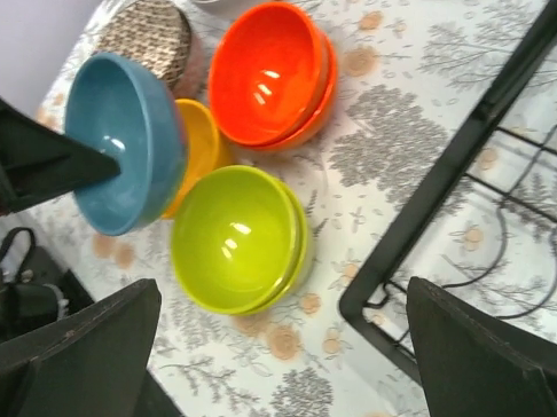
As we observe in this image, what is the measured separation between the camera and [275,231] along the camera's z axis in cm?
35.8

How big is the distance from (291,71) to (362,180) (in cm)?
10.8

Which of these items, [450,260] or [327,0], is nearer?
[450,260]

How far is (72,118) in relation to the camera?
332 mm

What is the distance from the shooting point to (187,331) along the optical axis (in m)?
0.418

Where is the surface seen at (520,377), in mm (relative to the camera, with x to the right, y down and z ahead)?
(41, 29, 74)

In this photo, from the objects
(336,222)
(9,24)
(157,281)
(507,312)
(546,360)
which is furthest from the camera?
(9,24)

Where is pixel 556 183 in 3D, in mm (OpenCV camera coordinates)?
(185, -16, 296)

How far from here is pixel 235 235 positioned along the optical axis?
37.2cm

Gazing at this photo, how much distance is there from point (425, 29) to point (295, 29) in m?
0.109

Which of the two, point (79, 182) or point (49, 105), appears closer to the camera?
point (79, 182)

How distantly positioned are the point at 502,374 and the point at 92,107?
0.325 metres

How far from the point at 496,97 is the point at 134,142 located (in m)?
0.250

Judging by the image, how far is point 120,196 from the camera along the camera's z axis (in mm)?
334

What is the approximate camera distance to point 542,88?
31.6cm

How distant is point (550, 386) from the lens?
0.217 ft

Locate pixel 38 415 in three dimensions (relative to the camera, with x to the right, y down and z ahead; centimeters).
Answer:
(-4.2, 3.6, 7.7)

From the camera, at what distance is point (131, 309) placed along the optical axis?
0.123 metres

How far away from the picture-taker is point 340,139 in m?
0.387

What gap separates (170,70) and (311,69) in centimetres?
13.5

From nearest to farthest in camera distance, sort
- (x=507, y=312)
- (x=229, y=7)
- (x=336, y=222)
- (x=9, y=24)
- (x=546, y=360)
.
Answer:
(x=546, y=360)
(x=507, y=312)
(x=336, y=222)
(x=229, y=7)
(x=9, y=24)

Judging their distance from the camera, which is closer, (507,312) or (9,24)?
(507,312)

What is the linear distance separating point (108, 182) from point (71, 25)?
430mm
